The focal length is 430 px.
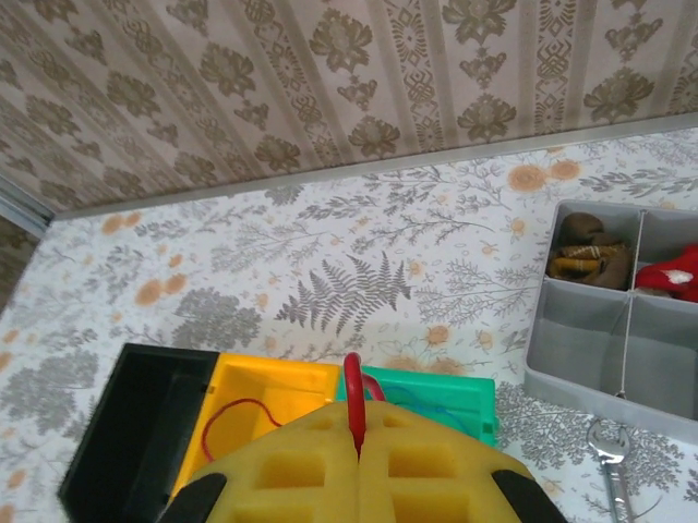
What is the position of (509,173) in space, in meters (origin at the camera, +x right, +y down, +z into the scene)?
(0.183, -0.101, 0.493)

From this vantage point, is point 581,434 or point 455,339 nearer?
point 581,434

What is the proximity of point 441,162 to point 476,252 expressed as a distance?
140 mm

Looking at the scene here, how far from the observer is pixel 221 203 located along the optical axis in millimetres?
620

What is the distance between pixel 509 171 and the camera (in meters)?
0.493

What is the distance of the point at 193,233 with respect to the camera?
605 mm

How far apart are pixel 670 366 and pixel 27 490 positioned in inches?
25.90

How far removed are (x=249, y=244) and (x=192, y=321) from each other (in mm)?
121

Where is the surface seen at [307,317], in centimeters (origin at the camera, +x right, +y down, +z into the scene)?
(-5.1, 6.3, 47.7)

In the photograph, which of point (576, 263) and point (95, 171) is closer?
point (576, 263)

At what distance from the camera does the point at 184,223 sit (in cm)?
62.3

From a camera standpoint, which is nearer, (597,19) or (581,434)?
(581,434)

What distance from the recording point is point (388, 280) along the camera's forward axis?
0.469m

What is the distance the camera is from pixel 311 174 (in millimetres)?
599

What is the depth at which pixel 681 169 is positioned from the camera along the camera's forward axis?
1.412ft

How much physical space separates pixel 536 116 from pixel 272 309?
38.9 centimetres

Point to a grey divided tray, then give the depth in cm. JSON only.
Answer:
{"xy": [578, 327], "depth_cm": 37.8}

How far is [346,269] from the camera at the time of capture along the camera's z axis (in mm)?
494
